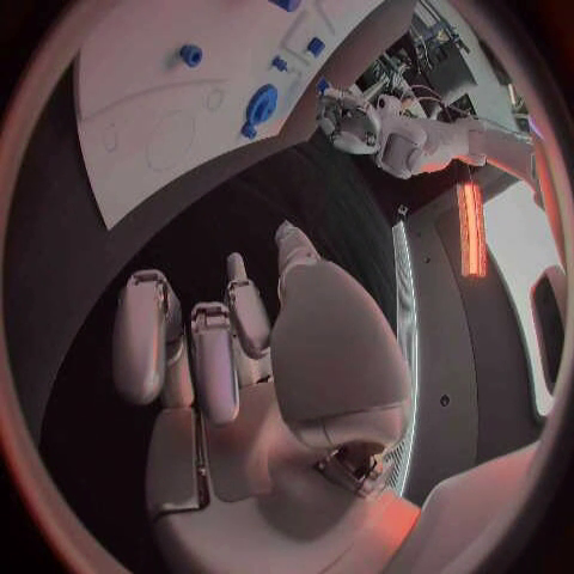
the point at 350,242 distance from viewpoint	4.2 feet.
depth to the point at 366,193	6.4 feet.
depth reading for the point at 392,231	8.0 feet.
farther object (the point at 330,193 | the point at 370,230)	The point at 370,230.
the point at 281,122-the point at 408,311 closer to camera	The point at 281,122.
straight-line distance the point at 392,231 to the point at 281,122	9.6 feet.
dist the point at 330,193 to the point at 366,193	3.7 feet.
